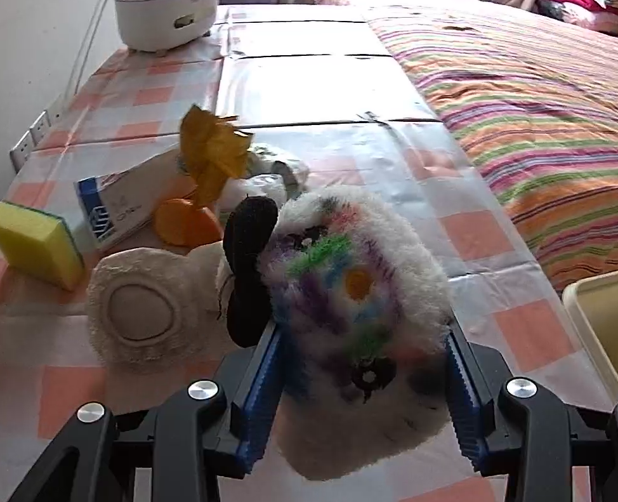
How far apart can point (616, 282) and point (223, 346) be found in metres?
0.36

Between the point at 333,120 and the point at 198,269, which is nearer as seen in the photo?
the point at 198,269

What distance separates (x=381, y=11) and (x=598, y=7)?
1.91 meters

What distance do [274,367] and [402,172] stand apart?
340mm

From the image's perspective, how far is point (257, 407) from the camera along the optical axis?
0.266ft

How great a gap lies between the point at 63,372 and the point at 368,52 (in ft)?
2.27

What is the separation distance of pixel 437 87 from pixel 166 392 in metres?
0.59

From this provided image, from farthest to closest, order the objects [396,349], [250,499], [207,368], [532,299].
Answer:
[532,299] → [207,368] → [250,499] → [396,349]

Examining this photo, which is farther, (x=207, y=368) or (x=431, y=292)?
(x=207, y=368)

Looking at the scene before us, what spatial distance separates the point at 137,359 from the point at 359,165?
292mm

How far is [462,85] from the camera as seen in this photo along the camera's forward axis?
577 mm

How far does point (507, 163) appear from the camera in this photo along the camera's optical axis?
431 mm

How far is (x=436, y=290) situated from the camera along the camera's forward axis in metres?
0.10

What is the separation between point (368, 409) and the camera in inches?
3.99

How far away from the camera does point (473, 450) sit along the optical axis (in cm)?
6.8

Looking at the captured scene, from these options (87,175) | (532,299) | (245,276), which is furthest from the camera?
(87,175)

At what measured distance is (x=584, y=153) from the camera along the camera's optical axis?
447mm

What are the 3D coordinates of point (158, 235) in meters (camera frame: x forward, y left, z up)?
(0.325, 0.133, 0.012)

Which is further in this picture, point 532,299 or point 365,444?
point 532,299

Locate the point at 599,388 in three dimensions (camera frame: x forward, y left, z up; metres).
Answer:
(0.224, -0.215, -0.113)

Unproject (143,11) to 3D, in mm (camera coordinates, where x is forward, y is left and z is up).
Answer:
(555, 313, 412)

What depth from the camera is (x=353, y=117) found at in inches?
18.85

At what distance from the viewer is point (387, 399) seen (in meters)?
0.10
